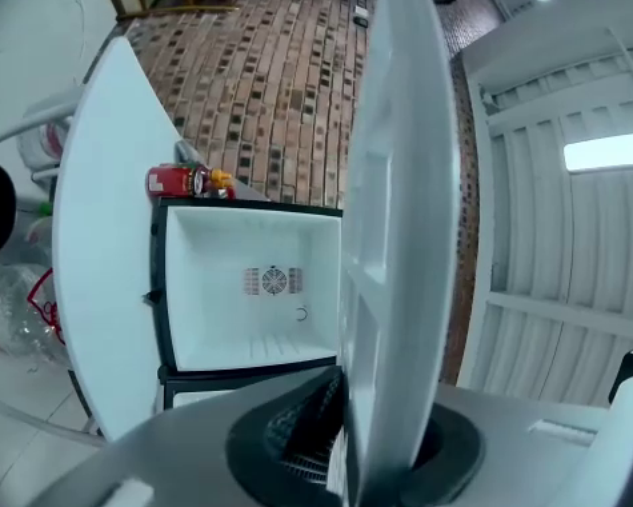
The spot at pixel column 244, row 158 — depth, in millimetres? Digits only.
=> 760
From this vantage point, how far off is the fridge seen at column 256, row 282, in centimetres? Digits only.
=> 64.9
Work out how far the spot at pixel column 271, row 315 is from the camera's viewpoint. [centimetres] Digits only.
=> 66.0
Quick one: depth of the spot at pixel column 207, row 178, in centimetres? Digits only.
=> 45.8
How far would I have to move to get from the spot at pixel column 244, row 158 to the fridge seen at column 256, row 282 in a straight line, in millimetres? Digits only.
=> 493
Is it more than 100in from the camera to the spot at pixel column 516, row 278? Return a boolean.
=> false
